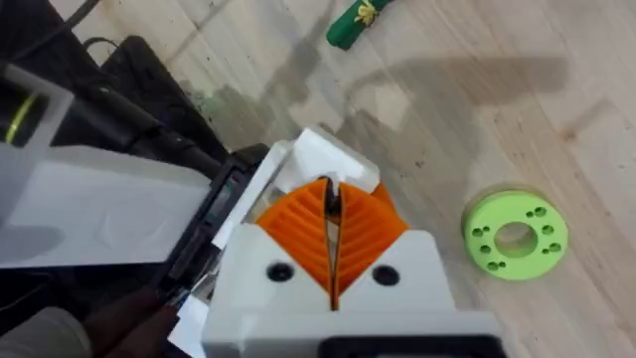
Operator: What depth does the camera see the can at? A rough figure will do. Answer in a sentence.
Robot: This image doesn't seem to have a can in it.
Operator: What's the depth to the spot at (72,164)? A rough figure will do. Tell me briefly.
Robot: About 5 inches from the camera.
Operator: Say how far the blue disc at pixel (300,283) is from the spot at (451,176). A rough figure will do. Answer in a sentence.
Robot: This image doesn't seem to have a blue disc in it.
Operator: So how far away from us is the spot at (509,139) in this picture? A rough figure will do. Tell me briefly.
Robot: 14 inches, roughly.
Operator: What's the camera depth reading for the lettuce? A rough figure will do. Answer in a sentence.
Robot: This photo doesn't show any lettuce.
